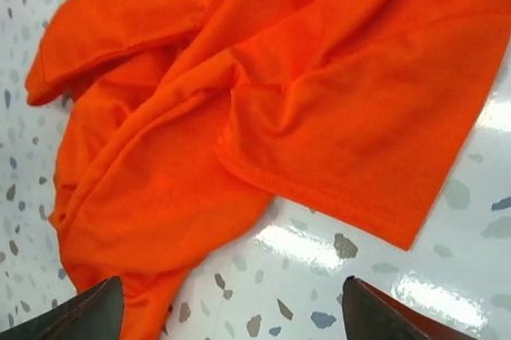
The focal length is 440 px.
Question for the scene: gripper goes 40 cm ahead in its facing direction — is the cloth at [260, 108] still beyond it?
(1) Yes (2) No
2
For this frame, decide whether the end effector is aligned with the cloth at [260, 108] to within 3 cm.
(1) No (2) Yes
1
